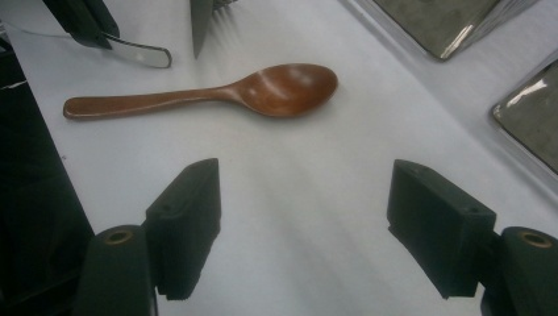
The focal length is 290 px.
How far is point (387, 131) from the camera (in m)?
0.200
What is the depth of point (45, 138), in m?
0.234
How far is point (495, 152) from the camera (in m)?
0.197
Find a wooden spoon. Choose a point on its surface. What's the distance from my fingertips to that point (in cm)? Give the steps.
Where the fingertips would meet: pixel (301, 174), depth ≈ 11.2 cm
Wooden spoon: pixel (287, 88), depth ≈ 18.8 cm
Forward = object depth − fingertip depth = 18.8 − 11.2 = 7.6 cm
Right of the fingertips ≈ -0.3 cm
Down from the fingertips ≈ -5.2 cm
Total distance = √(forward² + right² + down²) = √(7.6² + (-0.3)² + (-5.2)²) = 9.2 cm
